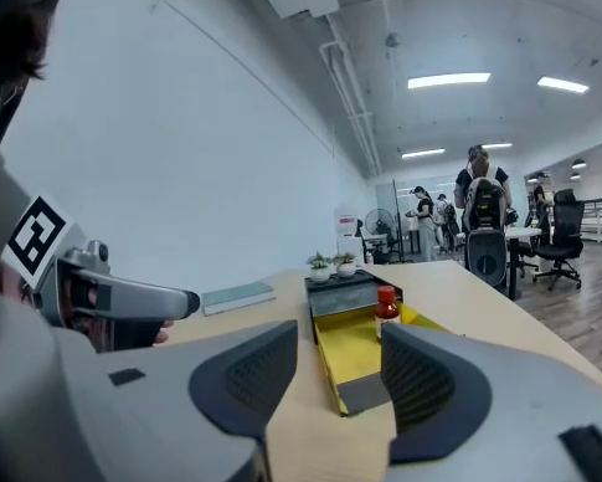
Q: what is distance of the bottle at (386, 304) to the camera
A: roughly 297mm
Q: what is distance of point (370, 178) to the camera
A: roughly 4892mm
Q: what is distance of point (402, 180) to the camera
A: roughly 4448mm
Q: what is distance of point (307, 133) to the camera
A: roughly 1955mm
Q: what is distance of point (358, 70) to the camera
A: roughly 2356mm
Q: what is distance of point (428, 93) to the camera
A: roughly 2640mm
